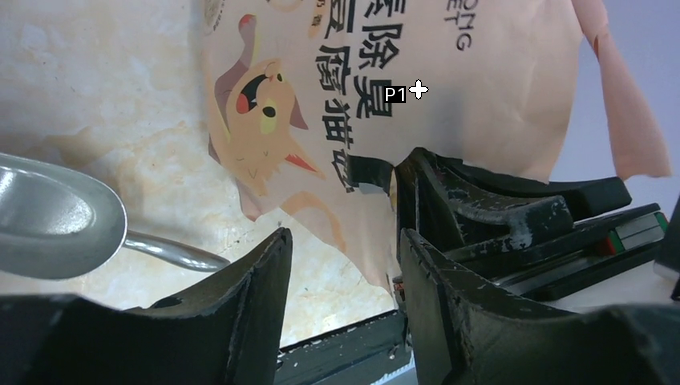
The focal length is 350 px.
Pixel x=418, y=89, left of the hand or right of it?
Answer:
Right.
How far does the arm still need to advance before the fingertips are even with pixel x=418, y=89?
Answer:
6.3 cm.
